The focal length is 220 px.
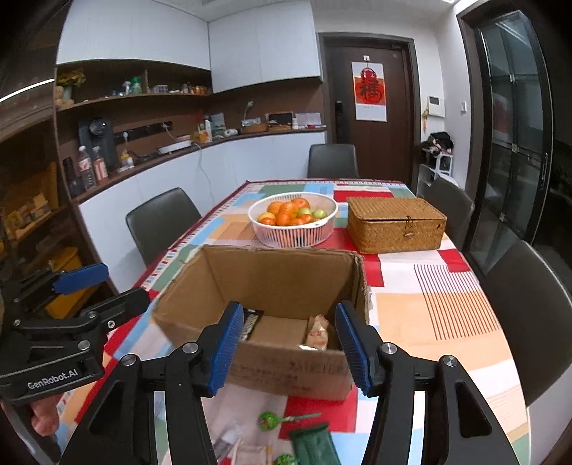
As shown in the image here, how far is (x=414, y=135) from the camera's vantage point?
177.5 centimetres

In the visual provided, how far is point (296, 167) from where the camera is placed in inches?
75.69

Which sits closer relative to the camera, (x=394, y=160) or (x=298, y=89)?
(x=298, y=89)

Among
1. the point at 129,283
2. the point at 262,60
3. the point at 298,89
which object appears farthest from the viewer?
the point at 298,89

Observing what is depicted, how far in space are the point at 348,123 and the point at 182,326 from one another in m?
2.390

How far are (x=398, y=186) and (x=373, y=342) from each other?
3.560 ft

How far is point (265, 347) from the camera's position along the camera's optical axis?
0.566ft

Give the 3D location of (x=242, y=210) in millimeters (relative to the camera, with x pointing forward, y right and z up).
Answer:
(838, -181, 138)

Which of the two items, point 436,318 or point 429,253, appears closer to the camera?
point 436,318

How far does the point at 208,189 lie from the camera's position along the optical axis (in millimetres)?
1633

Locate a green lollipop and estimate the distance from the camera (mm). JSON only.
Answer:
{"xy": [268, 419], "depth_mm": 208}

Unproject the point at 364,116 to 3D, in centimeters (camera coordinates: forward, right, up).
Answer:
(192.1, 78.7, 136.3)

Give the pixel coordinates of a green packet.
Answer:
(315, 445)

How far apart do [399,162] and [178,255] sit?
235.2 centimetres

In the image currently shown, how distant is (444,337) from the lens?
0.948 feet

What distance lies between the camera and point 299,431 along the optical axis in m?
0.202

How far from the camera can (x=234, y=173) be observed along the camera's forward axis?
6.630 feet

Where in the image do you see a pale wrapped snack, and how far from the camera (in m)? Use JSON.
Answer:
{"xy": [317, 334], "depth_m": 0.305}

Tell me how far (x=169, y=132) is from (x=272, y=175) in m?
1.069

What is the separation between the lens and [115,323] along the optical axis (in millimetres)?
92
